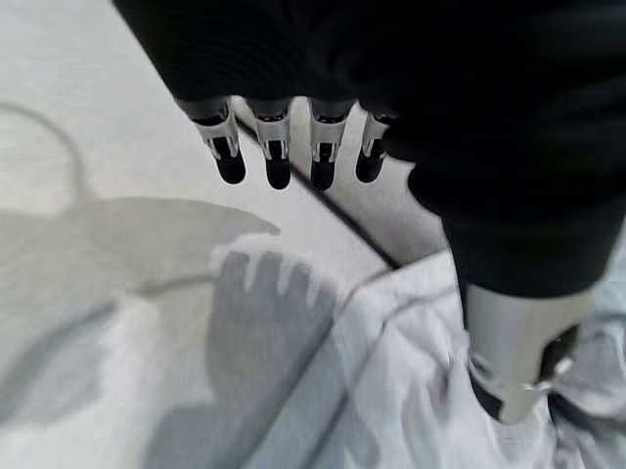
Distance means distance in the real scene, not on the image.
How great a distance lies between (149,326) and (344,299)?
126 millimetres

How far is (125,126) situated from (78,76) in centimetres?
4.6

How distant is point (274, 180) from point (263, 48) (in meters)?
0.10

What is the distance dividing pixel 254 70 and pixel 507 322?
8.2cm

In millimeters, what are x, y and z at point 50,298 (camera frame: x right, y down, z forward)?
(-113, 20, 128)

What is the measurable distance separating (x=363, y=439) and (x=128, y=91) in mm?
274

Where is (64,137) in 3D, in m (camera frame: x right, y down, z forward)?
(-0.144, -0.065, 0.172)

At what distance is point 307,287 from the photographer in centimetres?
21.1

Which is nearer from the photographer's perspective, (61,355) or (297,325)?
(61,355)

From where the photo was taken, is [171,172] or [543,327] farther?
[171,172]

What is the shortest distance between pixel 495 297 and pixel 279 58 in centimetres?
7.1

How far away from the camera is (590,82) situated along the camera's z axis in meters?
0.04

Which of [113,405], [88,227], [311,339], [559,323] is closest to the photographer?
[559,323]

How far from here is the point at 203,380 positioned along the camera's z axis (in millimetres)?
142

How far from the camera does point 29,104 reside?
0.562ft

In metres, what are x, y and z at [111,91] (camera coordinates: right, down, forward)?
(-0.144, -0.112, 0.213)

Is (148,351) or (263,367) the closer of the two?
(148,351)

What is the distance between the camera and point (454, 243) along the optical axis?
0.07 m

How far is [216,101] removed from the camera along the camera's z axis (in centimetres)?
9.7

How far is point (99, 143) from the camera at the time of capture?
0.602 feet

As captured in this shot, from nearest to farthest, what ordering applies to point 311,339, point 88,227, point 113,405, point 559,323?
point 559,323, point 113,405, point 88,227, point 311,339

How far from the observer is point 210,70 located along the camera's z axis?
2.88 inches

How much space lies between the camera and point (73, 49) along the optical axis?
21.5cm
